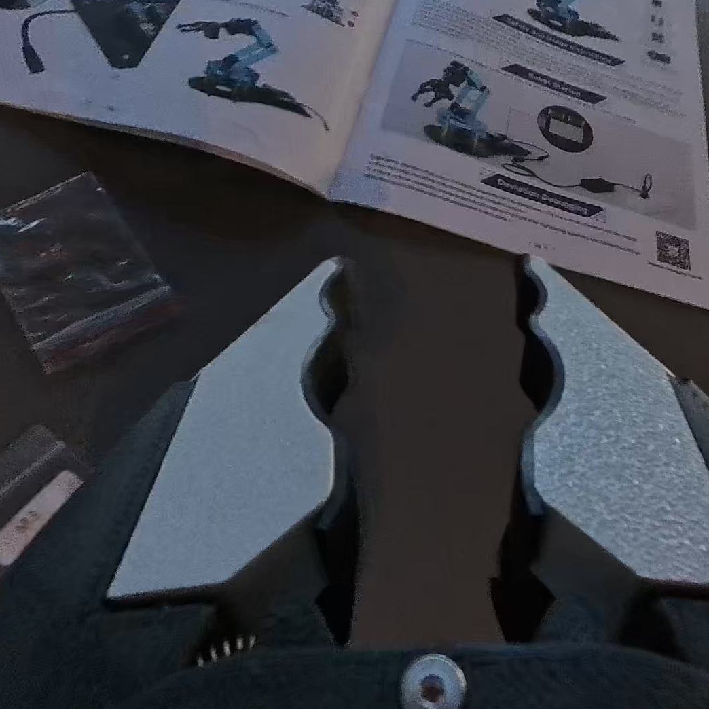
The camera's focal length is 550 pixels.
In this picture, how far from the camera is the point at column 690, row 148 in cm? Tell me briefly. Roughly 29.9 cm from the viewpoint.
Could you estimate how far the point at column 524, row 597 is from the camera in cm? Tell me briefly. Roughly 20.3 cm.
Is the camera more than 4 cm away from the point at column 678, row 607? Return a boolean. true
Quick one: depth of the point at column 190, row 76 in cm? Tell me briefly. Approximately 26.6 cm.
The point at column 13, row 341 is how far from the camera in cm? Tell me briefly. Approximately 22.3 cm.
